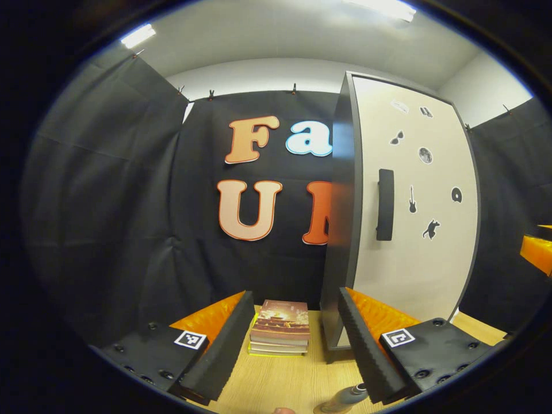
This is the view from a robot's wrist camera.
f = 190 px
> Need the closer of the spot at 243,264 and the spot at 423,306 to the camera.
The spot at 423,306.
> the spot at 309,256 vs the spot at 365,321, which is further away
Probably the spot at 309,256.
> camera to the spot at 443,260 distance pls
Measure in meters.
It's about 0.285 metres away.
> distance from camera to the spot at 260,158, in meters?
Around 0.858 metres.
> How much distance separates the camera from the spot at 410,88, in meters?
0.324 metres or so.
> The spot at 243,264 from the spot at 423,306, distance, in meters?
Estimated: 0.743 metres.
